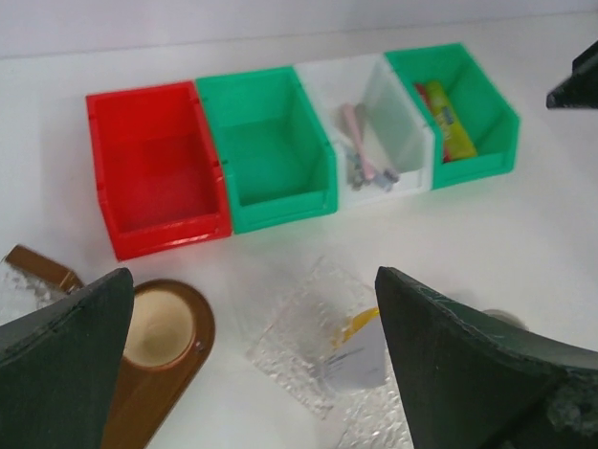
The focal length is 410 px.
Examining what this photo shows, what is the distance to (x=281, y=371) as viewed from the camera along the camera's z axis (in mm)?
397

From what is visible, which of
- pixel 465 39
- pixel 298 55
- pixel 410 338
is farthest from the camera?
pixel 465 39

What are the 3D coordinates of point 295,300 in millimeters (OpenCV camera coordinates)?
(-5, 80, 436)

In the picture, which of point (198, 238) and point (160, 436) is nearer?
point (160, 436)

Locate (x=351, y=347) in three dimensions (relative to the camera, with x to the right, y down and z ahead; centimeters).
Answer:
(3.7, 8.9, 30.3)

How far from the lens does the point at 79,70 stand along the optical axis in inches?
21.31

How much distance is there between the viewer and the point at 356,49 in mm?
653

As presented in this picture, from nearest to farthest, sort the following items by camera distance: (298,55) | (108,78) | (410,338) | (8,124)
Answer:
(410,338)
(8,124)
(108,78)
(298,55)

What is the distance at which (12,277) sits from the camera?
0.33 m

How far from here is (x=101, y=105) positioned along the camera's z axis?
1.420 feet

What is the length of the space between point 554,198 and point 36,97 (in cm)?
69.0

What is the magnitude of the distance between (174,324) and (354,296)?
20.3cm

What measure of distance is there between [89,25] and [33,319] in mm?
573

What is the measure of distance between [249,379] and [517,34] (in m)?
0.72

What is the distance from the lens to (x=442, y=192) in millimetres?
540

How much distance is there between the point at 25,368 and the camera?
2.94 inches

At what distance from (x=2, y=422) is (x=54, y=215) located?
1.406ft

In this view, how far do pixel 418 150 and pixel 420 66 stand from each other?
0.14 meters

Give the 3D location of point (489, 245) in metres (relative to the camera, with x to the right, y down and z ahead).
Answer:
(0.225, 0.025, 0.512)

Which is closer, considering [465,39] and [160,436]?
[160,436]

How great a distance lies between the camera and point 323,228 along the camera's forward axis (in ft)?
1.59

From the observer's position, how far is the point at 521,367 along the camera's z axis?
7.1 cm

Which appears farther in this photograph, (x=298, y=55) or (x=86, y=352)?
(x=298, y=55)
